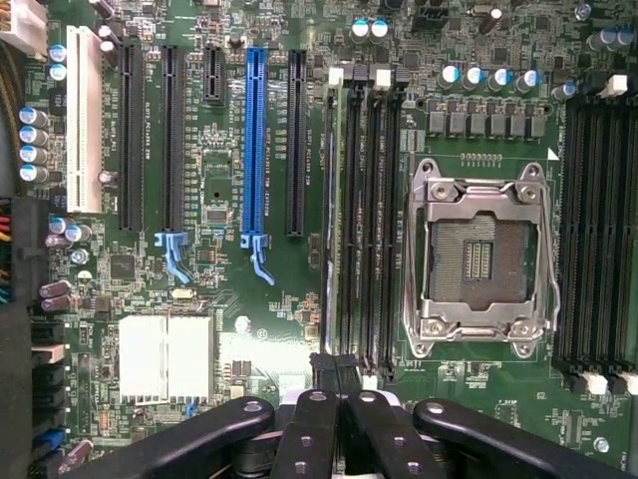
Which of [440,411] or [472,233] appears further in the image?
[472,233]

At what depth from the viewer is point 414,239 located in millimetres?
201

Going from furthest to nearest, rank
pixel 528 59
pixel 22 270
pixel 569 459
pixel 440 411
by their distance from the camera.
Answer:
pixel 528 59
pixel 22 270
pixel 440 411
pixel 569 459

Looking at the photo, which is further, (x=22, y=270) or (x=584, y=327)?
(x=584, y=327)

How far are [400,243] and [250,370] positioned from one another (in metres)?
0.101

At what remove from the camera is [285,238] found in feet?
0.659

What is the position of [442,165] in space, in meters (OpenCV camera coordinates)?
(0.064, -0.041, 0.202)

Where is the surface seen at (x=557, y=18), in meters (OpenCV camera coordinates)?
(0.124, -0.116, 0.200)

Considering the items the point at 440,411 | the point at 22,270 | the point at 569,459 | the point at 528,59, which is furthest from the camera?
the point at 528,59

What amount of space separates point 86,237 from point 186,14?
12.2 cm

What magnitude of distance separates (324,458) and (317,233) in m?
0.133

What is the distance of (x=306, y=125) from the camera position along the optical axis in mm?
198

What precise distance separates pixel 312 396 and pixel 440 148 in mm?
145

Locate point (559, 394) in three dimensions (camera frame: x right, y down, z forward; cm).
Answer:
(13.1, 8.1, 21.0)

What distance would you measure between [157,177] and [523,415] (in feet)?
0.756

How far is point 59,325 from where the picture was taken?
0.643 feet

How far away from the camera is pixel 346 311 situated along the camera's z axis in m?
0.202

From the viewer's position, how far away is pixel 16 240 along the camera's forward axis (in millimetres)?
175

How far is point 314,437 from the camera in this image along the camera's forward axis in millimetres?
86

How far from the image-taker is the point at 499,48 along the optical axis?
199mm

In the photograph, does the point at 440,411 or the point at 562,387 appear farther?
the point at 562,387

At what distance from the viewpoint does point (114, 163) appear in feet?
0.643

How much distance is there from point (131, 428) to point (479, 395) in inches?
7.30
